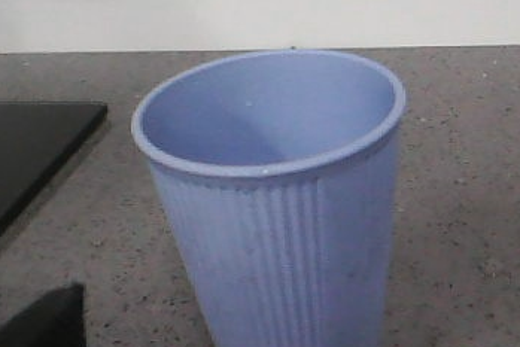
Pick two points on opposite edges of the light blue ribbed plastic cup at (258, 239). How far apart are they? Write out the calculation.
Actual size ≈ 6.7 cm
Edges: (186, 268), (392, 188)
Size in the image = √((392 - 186)² + (268 - 188)²) = 221 px
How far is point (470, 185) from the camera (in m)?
0.366
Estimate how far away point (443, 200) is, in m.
0.356
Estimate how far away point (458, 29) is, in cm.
52.0
